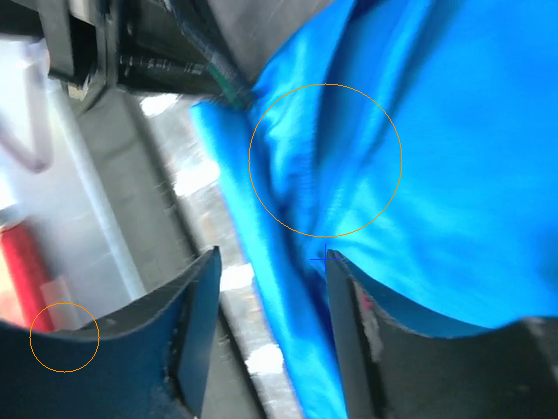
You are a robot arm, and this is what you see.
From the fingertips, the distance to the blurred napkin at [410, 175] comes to 3.4 inches.
